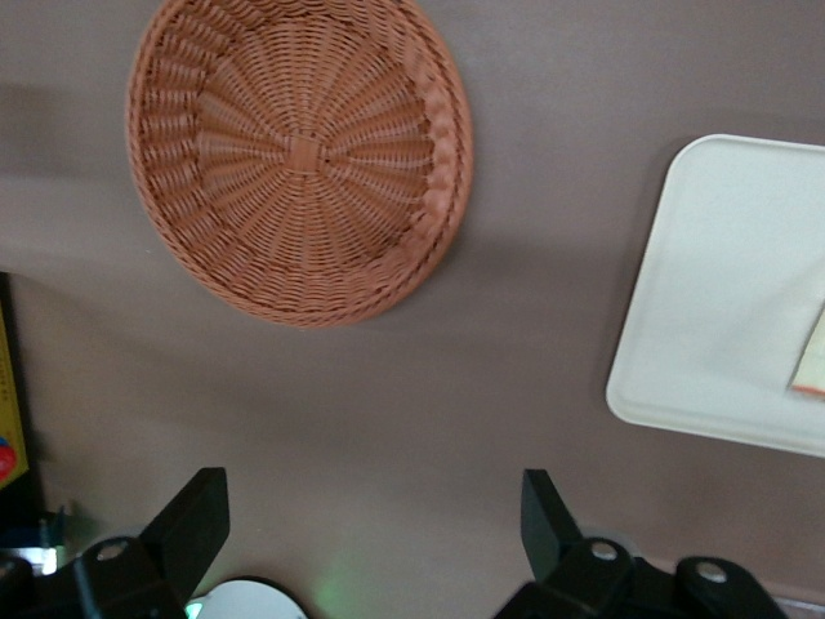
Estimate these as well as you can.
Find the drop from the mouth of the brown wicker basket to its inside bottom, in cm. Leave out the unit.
4.4
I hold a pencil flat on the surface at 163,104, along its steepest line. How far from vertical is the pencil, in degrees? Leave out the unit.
32
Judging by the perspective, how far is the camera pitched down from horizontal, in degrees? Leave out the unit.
69
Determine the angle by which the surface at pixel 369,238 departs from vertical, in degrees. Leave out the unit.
88
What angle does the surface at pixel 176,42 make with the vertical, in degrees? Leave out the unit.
28
